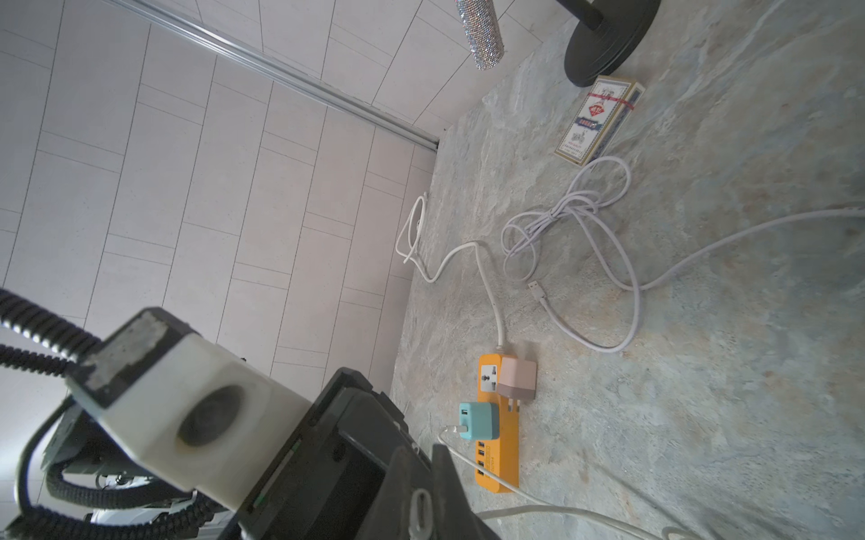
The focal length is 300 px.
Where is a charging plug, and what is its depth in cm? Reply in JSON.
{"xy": [479, 415], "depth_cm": 37.7}
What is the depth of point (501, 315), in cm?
47.1
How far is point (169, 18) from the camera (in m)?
0.643
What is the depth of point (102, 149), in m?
0.636
